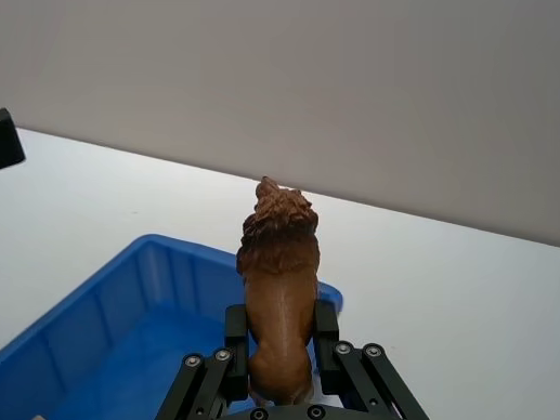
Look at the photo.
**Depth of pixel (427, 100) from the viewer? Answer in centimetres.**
about 47.2cm

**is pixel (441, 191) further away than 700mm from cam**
no

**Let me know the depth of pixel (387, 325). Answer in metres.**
about 0.384m

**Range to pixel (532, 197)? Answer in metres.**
about 0.479m

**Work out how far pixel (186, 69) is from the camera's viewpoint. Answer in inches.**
about 22.4in

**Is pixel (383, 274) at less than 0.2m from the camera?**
no

